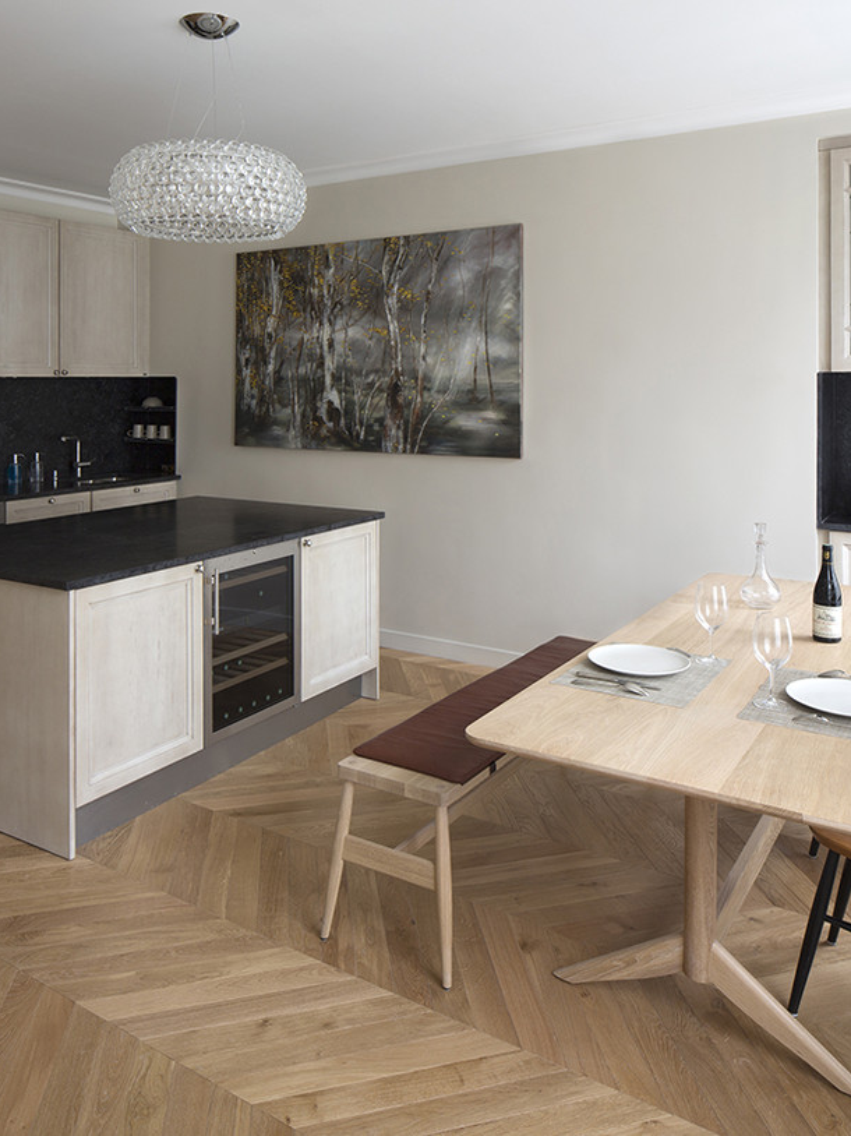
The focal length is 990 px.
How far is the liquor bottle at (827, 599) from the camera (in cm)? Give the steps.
Opposite edges: (828, 543), (827, 642)
Real span ≈ 27.3 cm
Span in the image = √((828 − 827)² + (642 − 543)²) = 99 px
Depth = focal length × real span / span in the image = 990 × 27.3 / 99 = 273.0 cm
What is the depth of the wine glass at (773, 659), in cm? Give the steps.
Opposite edges: (770, 612), (770, 705)
Real span ≈ 20.1 cm
Span in the image = 705 − 612 = 93 px
Depth = focal length × real span / span in the image = 990 × 20.1 / 93 = 214.0 cm
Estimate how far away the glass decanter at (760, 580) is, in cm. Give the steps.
Opposite edges: (754, 524), (771, 609)
Real span ≈ 22.5 cm
Span in the image = √((771 − 754)² + (609 − 524)²) = 87 px
Depth = focal length × real span / span in the image = 990 × 22.5 / 87 = 256.0 cm
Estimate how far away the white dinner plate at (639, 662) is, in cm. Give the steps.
Opposite edges: (587, 656), (691, 663)
Real span ≈ 26.3 cm
Span in the image = √((691 − 587)² + (663 − 656)²) = 104 px
Depth = focal length × real span / span in the image = 990 × 26.3 / 104 = 250.4 cm
